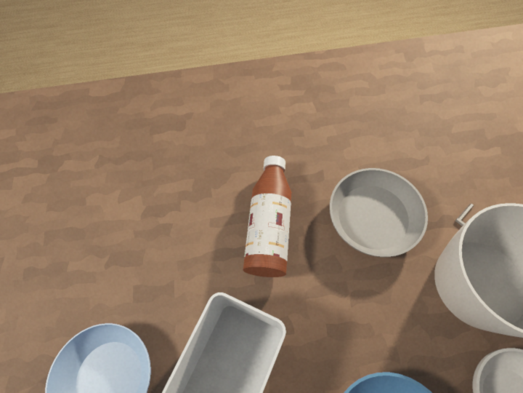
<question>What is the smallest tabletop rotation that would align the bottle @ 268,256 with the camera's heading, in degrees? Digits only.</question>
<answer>10</answer>
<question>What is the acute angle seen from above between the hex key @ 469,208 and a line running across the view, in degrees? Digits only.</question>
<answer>44</answer>
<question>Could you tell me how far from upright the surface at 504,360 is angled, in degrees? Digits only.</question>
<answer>47</answer>
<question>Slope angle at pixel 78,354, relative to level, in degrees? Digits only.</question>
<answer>46</answer>
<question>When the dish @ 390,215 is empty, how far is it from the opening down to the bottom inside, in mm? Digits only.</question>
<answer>23</answer>
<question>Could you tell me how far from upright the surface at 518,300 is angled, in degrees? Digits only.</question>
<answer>90</answer>
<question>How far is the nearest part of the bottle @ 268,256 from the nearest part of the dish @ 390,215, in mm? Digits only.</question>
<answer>51</answer>
